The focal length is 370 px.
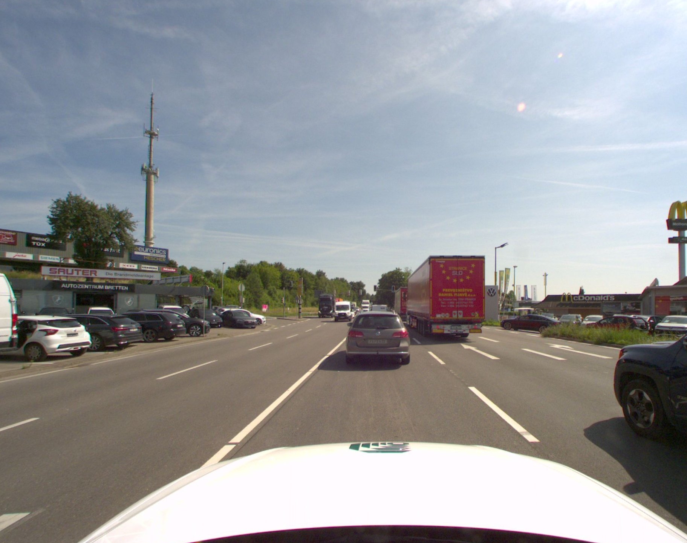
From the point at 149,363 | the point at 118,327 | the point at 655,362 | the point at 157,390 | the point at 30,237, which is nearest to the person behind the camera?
the point at 655,362

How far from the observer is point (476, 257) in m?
16.4

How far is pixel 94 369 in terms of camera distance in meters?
10.5

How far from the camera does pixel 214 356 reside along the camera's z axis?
1277cm

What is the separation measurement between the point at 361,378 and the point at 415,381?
1.14 metres

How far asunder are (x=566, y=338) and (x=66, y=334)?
66.3ft

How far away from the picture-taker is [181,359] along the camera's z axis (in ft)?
39.9

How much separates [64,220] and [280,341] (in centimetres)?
4794

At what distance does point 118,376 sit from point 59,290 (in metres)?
23.8

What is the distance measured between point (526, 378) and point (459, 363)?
93.0 inches

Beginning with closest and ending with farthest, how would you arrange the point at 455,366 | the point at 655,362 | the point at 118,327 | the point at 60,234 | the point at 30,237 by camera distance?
the point at 655,362 < the point at 455,366 < the point at 118,327 < the point at 60,234 < the point at 30,237

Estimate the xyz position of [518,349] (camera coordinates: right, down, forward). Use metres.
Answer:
(6.38, 2.79, 12.53)

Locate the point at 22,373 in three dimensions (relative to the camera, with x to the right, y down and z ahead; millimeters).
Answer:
(-8179, 2647, 9961)

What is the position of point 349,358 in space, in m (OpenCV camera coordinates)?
(0.21, 2.32, 9.63)

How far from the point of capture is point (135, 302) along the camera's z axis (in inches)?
1232

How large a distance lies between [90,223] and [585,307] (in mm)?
66487

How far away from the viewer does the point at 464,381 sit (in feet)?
23.7

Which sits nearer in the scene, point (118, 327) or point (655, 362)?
point (655, 362)

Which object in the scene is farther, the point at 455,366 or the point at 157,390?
the point at 455,366

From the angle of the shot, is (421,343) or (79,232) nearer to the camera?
(421,343)

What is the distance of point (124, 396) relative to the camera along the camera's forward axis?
702cm

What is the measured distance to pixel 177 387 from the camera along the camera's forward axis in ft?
24.8

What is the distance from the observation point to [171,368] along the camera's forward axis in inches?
410
